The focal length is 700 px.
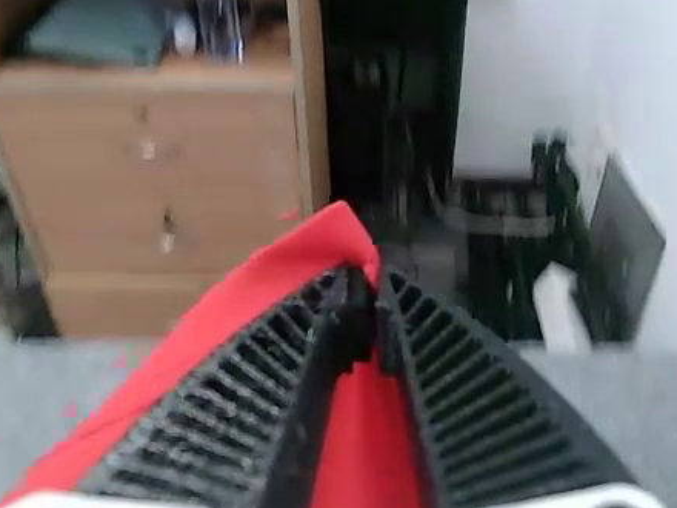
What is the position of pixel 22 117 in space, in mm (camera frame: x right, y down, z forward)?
(-497, -216, 1134)

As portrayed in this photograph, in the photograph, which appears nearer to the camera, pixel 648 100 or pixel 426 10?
pixel 648 100

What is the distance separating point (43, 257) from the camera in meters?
1.311

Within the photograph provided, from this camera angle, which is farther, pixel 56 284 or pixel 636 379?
pixel 56 284

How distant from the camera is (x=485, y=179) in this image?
1725 millimetres

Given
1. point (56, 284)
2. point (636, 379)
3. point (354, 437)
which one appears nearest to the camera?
point (354, 437)

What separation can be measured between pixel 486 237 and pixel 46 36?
983 millimetres

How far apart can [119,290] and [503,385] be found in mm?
1284

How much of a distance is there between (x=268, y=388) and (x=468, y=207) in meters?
1.634

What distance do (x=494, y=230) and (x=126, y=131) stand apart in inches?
34.08

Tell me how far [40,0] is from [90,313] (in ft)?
1.827

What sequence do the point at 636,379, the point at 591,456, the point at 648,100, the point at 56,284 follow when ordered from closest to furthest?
1. the point at 591,456
2. the point at 636,379
3. the point at 648,100
4. the point at 56,284

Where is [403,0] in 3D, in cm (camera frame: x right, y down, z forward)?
(12.8, -49.7, 134.1)

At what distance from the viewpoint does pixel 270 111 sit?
1113mm

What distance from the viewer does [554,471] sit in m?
0.087

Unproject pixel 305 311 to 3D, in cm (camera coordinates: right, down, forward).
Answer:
(-0.6, 1.0, 12.0)

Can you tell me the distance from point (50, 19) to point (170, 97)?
0.803 ft

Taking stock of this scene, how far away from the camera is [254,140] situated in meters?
1.148

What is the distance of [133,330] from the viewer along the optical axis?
4.450 ft

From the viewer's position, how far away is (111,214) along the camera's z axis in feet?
4.117

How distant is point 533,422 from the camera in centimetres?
9.3

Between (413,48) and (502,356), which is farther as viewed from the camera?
(413,48)

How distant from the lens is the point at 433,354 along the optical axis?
0.362 feet
